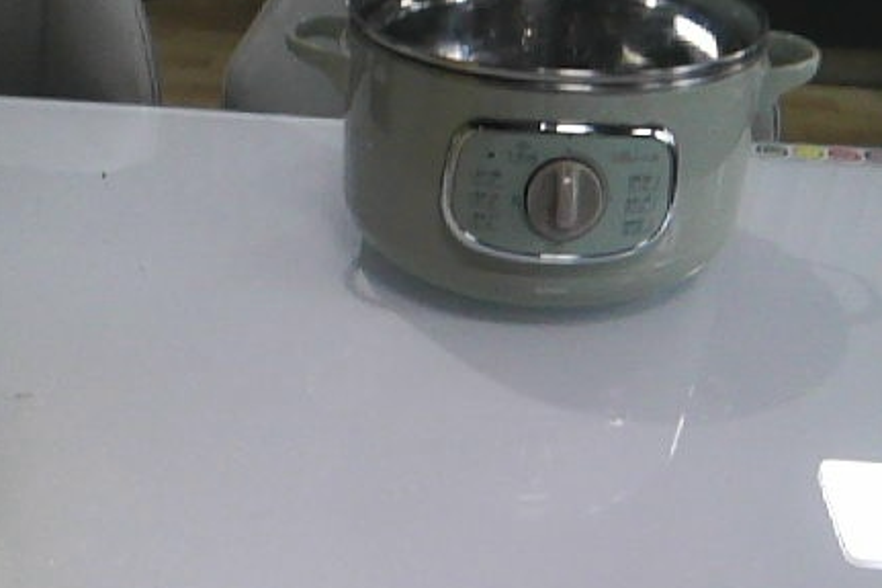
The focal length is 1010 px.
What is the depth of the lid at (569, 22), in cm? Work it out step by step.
True size ≈ 23.3 cm
Opposite edges: (353, 25), (766, 20)
Apparent size = √((766 − 353)² + (25 − 20)²) = 413 px
Distance = focal length × true size ÷ apparent size = 1010 × 23.3 ÷ 413 = 57.0 cm
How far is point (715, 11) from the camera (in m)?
0.582
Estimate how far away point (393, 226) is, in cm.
57.3
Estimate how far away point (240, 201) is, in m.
0.695
